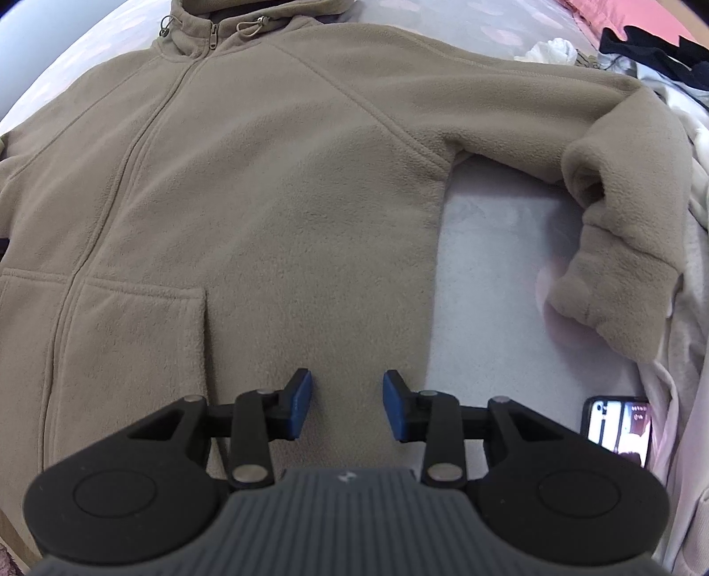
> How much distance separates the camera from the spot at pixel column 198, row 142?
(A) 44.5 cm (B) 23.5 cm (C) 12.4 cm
B
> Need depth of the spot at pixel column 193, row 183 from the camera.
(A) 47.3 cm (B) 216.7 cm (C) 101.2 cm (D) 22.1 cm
D
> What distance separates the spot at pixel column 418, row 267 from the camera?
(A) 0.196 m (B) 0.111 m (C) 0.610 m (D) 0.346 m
A
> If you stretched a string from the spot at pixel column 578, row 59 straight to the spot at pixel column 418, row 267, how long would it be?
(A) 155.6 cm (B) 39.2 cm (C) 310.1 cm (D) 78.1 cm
B
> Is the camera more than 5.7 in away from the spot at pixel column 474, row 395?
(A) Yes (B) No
A
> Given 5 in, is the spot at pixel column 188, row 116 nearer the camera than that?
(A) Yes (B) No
B
